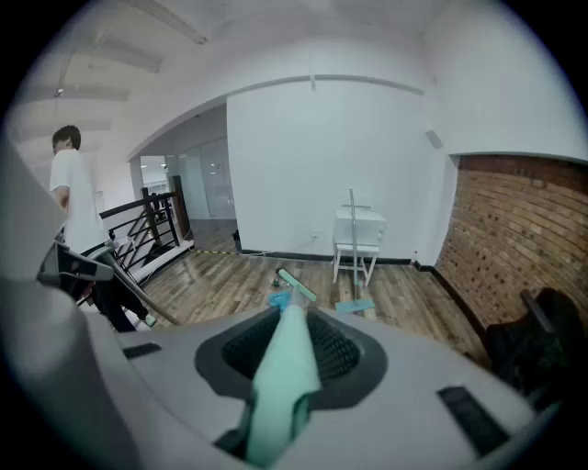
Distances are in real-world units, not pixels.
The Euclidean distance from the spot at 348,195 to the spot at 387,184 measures 0.45 metres.
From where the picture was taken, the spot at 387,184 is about 1.29 metres away.
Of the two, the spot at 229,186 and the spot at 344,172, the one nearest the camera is the spot at 344,172.
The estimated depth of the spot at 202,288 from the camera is 1.27 metres.
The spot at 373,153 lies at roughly 1.20 metres from the camera.
